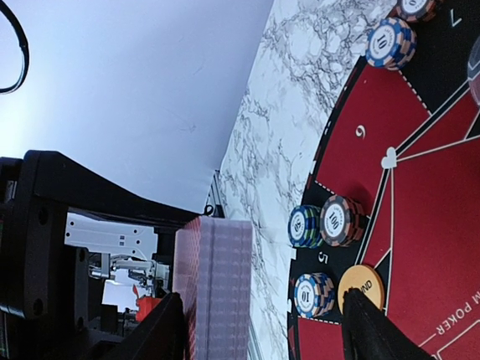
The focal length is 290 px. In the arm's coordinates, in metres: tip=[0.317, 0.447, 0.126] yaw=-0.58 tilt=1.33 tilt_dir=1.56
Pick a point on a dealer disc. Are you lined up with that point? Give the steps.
Dealer disc: pixel (362, 277)
Where the gripper would land if lowered vertically: (440, 286)
Offset right in the picture ≈ -0.064 m
Offset up in the picture ≈ 0.017 m
Picture right, in the arm's axes = (cos(yaw), sin(yaw)) = (cos(-0.58), sin(-0.58)) = (0.836, -0.548)
Picture up, in the arm's axes = (-sin(yaw), cos(yaw)) = (0.548, 0.836)
Move = offset right × picture right + offset up × picture up = -0.064 × (0.836, -0.548) + 0.017 × (0.548, 0.836) = (-0.044, 0.049) m
Target = tip + move = (0.317, 0.447) + (-0.044, 0.049) = (0.273, 0.496) m
Distance to move = √((-0.044)² + 0.049²) = 0.066 m
Lined up (within 0.02 m)? 0.066 ≥ 0.02, so no
